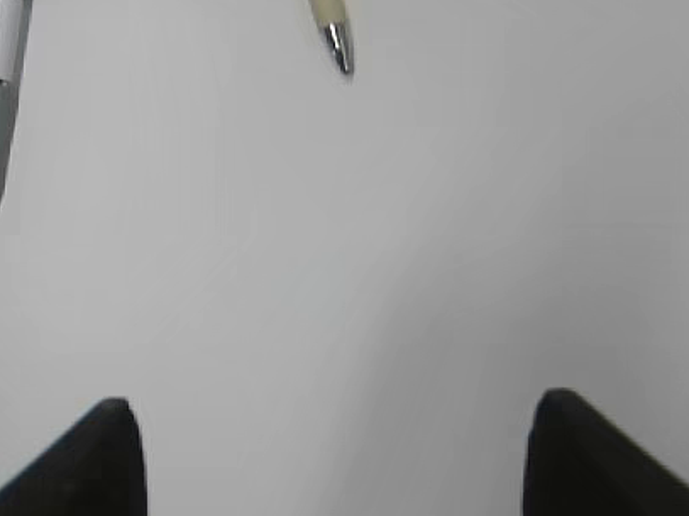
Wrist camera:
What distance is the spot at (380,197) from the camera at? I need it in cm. 29.8 centimeters
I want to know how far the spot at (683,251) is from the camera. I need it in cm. 30.6 centimeters
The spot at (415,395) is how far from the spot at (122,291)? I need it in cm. 11.1 centimeters
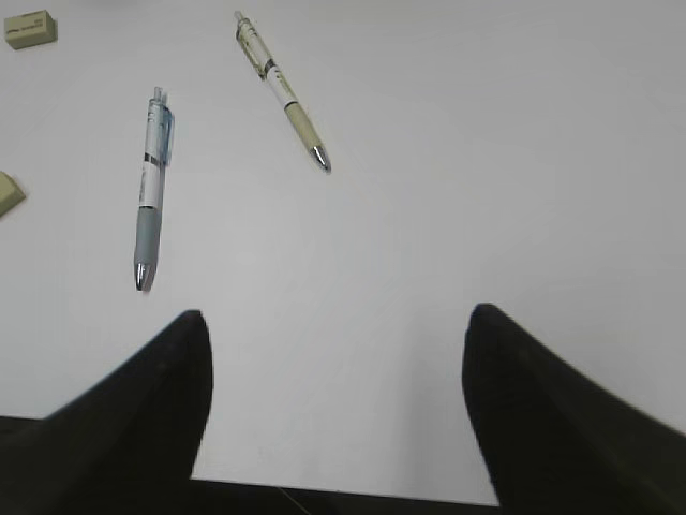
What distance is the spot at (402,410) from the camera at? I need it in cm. 30.4 centimeters
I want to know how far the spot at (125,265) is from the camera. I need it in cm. 33.8 centimeters
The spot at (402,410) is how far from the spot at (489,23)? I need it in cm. 28.1 centimeters
